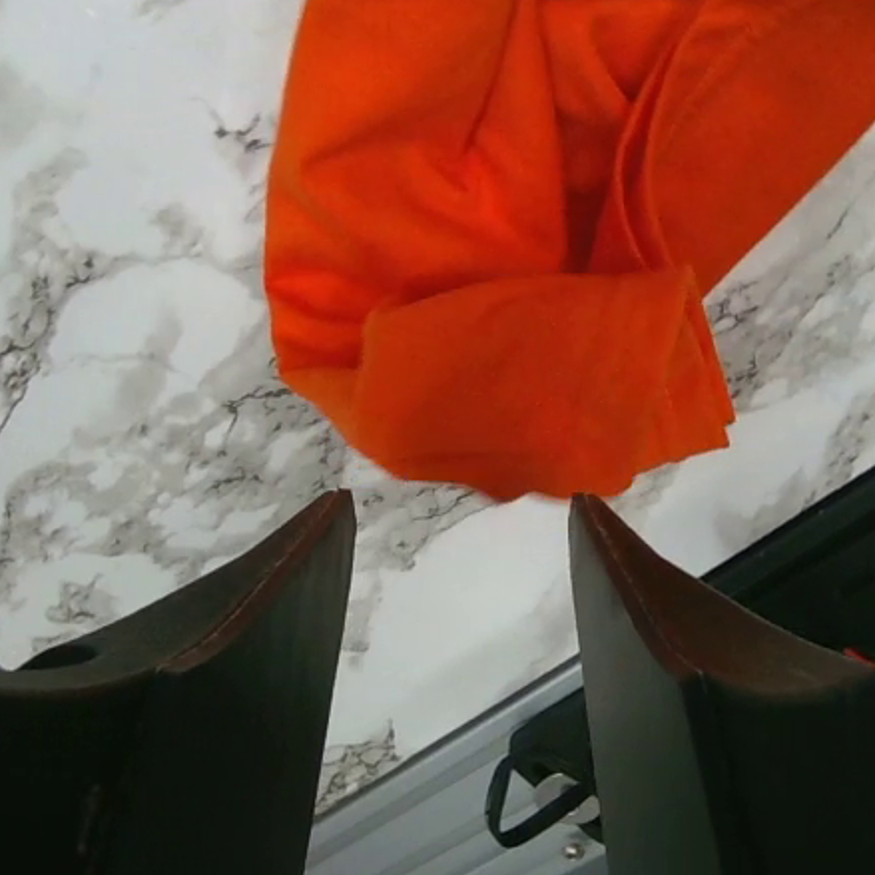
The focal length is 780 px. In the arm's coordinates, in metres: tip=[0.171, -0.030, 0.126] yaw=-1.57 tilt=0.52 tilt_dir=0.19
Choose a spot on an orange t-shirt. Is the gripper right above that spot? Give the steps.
Orange t-shirt: at (535, 152)
Going straight down, the gripper lands at: (488, 418)
Offset right in the image ≈ 0.008 m
Offset up in the image ≈ 0.061 m
Image right, in the arm's axes = (cos(yaw), sin(yaw)) = (cos(-1.57), sin(-1.57)) = (0.001, -1.000)
Image up, in the arm's axes = (-sin(yaw), cos(yaw)) = (1.000, 0.001)
Move = offset right × image right + offset up × image up = 0.008 × (0.001, -1.000) + 0.061 × (1.000, 0.001) = (0.061, -0.008) m
Goal = tip + move = (0.171, -0.030) + (0.061, -0.008) = (0.232, -0.038) m
Distance to move = √(0.061² + (-0.008)²) = 0.062 m
Lined up (within 0.02 m)? 0.062 ≥ 0.02, so no
